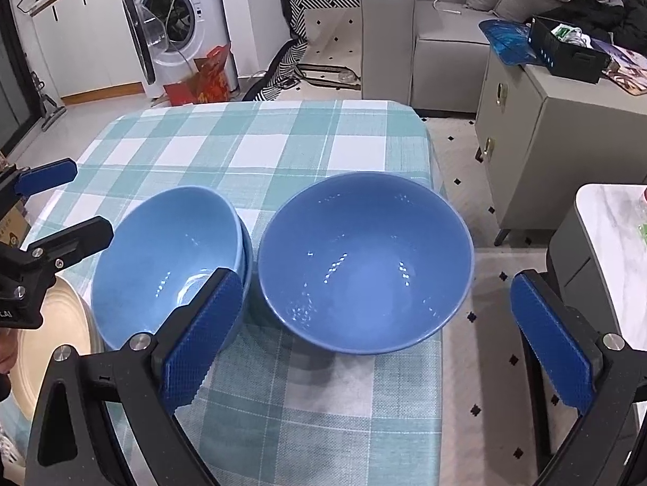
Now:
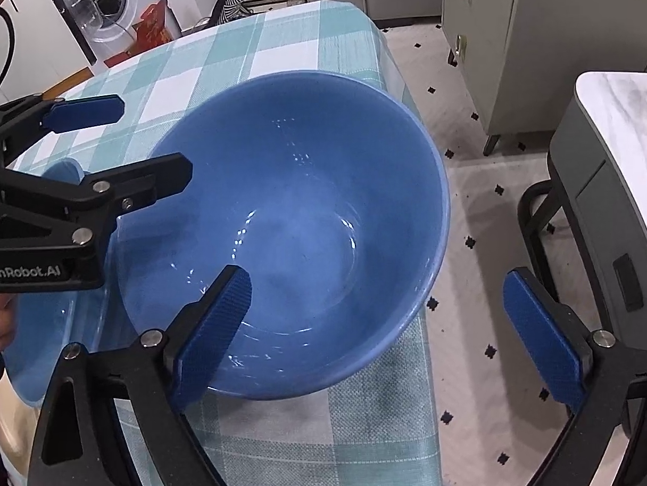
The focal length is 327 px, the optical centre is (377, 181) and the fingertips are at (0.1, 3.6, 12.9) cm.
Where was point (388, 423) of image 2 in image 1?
[412, 405]
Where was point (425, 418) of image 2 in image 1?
[438, 404]
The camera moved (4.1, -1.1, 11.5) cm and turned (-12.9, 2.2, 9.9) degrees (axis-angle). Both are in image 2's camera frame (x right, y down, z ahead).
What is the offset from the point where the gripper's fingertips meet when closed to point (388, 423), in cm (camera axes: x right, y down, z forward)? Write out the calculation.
In image 1: (412, 405)
Lens distortion: significant, but it mostly cancels in the depth
Corrected for the turn = (412, 405) rotated by (12.9, -2.2, -9.9) degrees = (424, 303)
Parallax in y = 303 − 423 = -120 px
Pixels from centre = 303 − 181 = 122 px
Depth = (focal length × move down − pixels from centre × move ahead) / parallax = (327 × (-1.1) − 122 × 11.5) / (-120) = (-359.7 − 1403) / (-120) = -1762.7 / (-120) = 14.7 cm
Right of the camera ≈ 0.6 cm
Down from the camera ≈ 13.6 cm
Offset = (right, down, depth) − fingertips = (0.6, 13.6, 14.7) − (0.1, 3.6, 12.9) = (0.5, 10.0, 1.8) cm
Is that point where the fingertips would close? no
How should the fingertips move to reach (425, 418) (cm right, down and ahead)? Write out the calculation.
In image 1: (438, 404)
Lens distortion: significant, but it mostly cancels in the depth
Corrected for the turn = (438, 404) rotated by (12.9, -2.2, -9.9) degrees = (446, 298)
Parallax in y = 298 − 418 = -120 px
Pixels from centre = 298 − 181 = 117 px
Depth = (focal length × move down − pixels from centre × move ahead) / parallax = (327 × (-1.1) − 117 × 11.5) / (-120) = (-359.7 − 1345.5) / (-120) = -1705.2 / (-120) = 14.2 cm
Right of the camera ≈ 2.6 cm
Down from the camera ≈ 12.9 cm
Offset = (right, down, depth) − fingertips = (2.6, 12.9, 14.2) − (0.1, 3.6, 12.9) = (2.5, 9.3, 1.3) cm
Is that point where the fingertips would close? no
